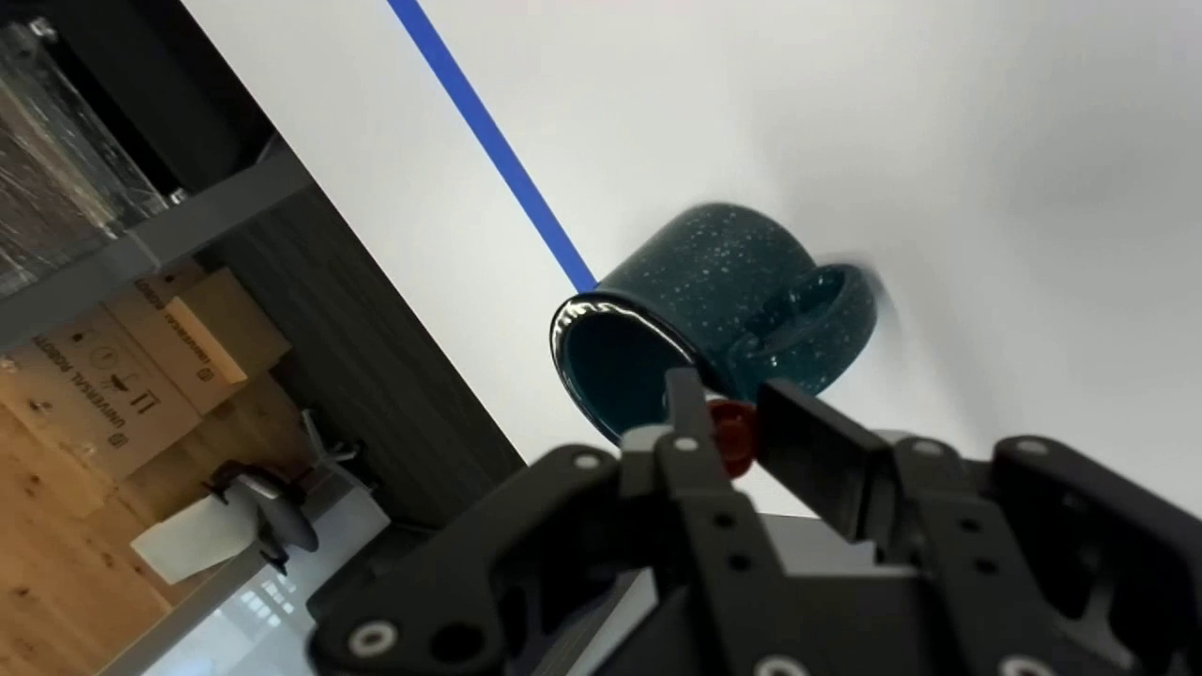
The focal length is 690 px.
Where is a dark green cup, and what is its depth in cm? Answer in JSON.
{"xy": [719, 303], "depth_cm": 28.4}
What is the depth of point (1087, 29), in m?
0.205
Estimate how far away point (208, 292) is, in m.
3.584
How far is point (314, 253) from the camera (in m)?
2.930
